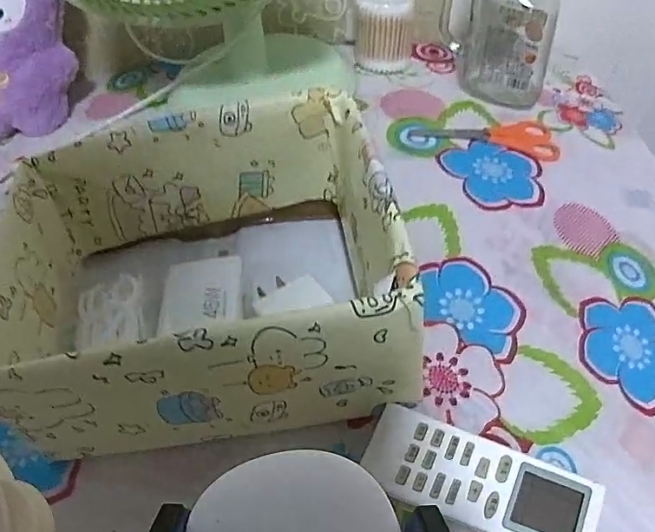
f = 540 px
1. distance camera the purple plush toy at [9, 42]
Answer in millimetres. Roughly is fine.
412 mm
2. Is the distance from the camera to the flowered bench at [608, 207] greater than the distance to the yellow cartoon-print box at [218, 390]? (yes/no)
Yes
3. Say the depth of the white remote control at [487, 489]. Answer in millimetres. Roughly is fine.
224 mm
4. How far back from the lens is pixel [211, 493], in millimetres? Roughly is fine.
105 mm
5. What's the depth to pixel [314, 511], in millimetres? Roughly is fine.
100 mm
